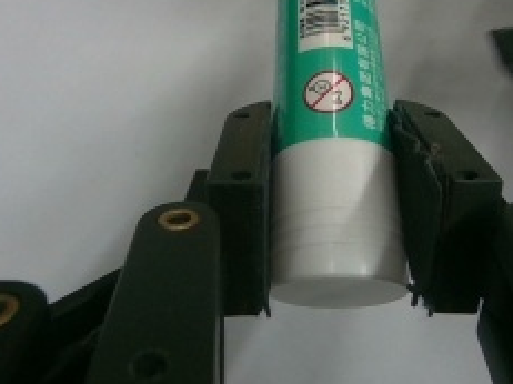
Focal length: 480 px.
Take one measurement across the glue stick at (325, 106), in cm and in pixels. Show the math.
Actual size ≈ 2.0 cm
Endpoints: (276, 106), (387, 106)
Size in pixels = 387 - 276 = 111 px
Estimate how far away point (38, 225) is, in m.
0.148
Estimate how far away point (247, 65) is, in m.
0.188
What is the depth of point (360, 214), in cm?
7.4
